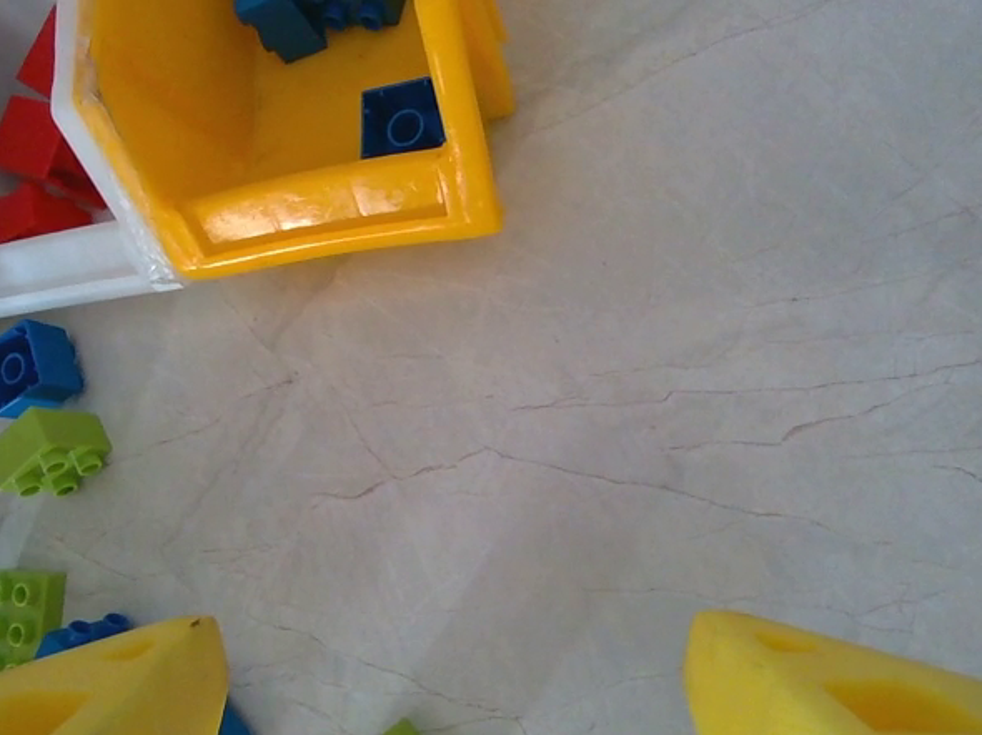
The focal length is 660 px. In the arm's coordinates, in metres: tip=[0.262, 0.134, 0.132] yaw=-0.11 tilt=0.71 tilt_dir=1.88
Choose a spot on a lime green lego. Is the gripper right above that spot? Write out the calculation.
Lime green lego: pixel (47, 449)
Going straight down, the gripper lands at: (579, 577)
Error right in the picture ≈ -0.197 m
Error up in the picture ≈ 0.046 m
Picture right, in the arm's axes = (cos(yaw), sin(yaw)) = (cos(-0.11), sin(-0.11)) = (0.994, -0.110)
Picture up, in the arm's axes = (-sin(yaw), cos(yaw)) = (0.110, 0.994)
Move = error right × picture right + error up × picture up = -0.197 × (0.994, -0.110) + 0.046 × (0.110, 0.994) = (-0.191, 0.067) m
New position = tip + move = (0.262, 0.134) + (-0.191, 0.067) = (0.071, 0.201) m
Distance to move = √((-0.191)² + 0.067²) = 0.202 m
Lined up (within 0.02 m)? 0.202 ≥ 0.02, so no
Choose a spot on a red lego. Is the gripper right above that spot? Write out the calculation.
Red lego: pixel (29, 212)
Going straight down, the gripper lands at: (579, 577)
Error right in the picture ≈ -0.210 m
Error up in the picture ≈ 0.143 m
Picture right, in the arm's axes = (cos(yaw), sin(yaw)) = (cos(-0.11), sin(-0.11)) = (0.994, -0.110)
Picture up, in the arm's axes = (-sin(yaw), cos(yaw)) = (0.110, 0.994)
Move = error right × picture right + error up × picture up = -0.210 × (0.994, -0.110) + 0.143 × (0.110, 0.994) = (-0.193, 0.165) m
New position = tip + move = (0.262, 0.134) + (-0.193, 0.165) = (0.069, 0.299) m
Distance to move = √((-0.193)² + 0.165²) = 0.254 m
Lined up (within 0.02 m)? 0.254 ≥ 0.02, so no
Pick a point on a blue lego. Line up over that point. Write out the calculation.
Blue lego: pixel (29, 366)
Going straight down, the gripper lands at: (579, 577)
Error right in the picture ≈ -0.220 m
Error up in the picture ≈ 0.082 m
Picture right, in the arm's axes = (cos(yaw), sin(yaw)) = (cos(-0.11), sin(-0.11)) = (0.994, -0.110)
Picture up, in the arm's axes = (-sin(yaw), cos(yaw)) = (0.110, 0.994)
Move = error right × picture right + error up × picture up = -0.220 × (0.994, -0.110) + 0.082 × (0.110, 0.994) = (-0.210, 0.106) m
New position = tip + move = (0.262, 0.134) + (-0.210, 0.106) = (0.052, 0.240) m
Distance to move = √((-0.210)² + 0.106²) = 0.235 m
Lined up before moving (within 0.02 m)? 0.235 ≥ 0.02, so no
